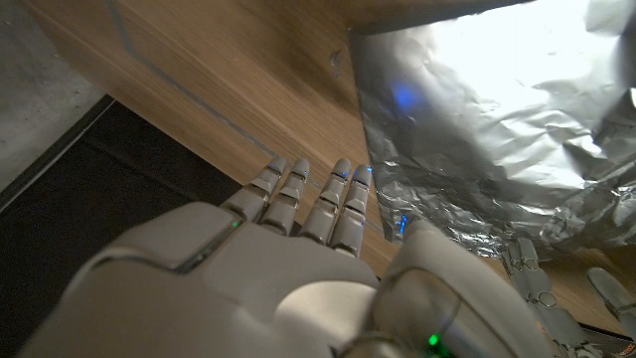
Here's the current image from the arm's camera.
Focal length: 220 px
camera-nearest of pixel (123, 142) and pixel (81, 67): pixel (81, 67)
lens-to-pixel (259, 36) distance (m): 0.209
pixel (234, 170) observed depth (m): 0.537
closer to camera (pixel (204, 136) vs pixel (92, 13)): pixel (92, 13)
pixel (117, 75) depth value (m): 0.412
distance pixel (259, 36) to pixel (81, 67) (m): 0.512
